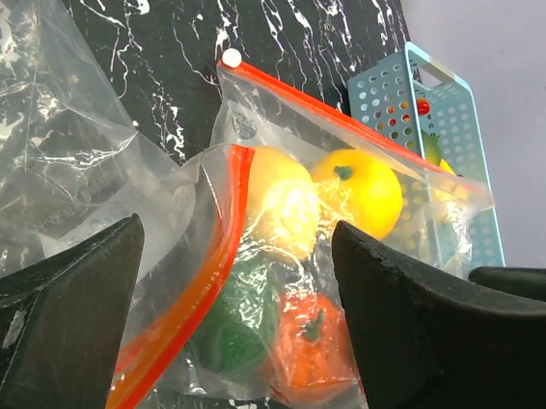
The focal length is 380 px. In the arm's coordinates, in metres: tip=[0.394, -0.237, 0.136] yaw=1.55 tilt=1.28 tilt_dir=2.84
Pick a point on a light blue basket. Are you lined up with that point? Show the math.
Light blue basket: at (384, 92)
Going straight down, the gripper lands at: (106, 252)
Gap right in the image ≈ 0.273 m
Gap up in the image ≈ 0.194 m
Image right, in the arm's axes = (cos(yaw), sin(yaw)) = (cos(1.55), sin(1.55)) = (0.021, 1.000)
Image up, in the arm's axes = (-sin(yaw), cos(yaw)) = (-1.000, 0.021)
Move = gap right · image right + gap up · image up = 0.273 · (0.021, 1.000) + 0.194 · (-1.000, 0.021) = (-0.188, 0.277) m
Goal = tip + move = (0.394, -0.237) + (-0.188, 0.277) = (0.206, 0.040) m
Distance to move = √((-0.188)² + 0.277²) = 0.335 m
Lined up (within 0.02 m)? 0.335 ≥ 0.02, so no
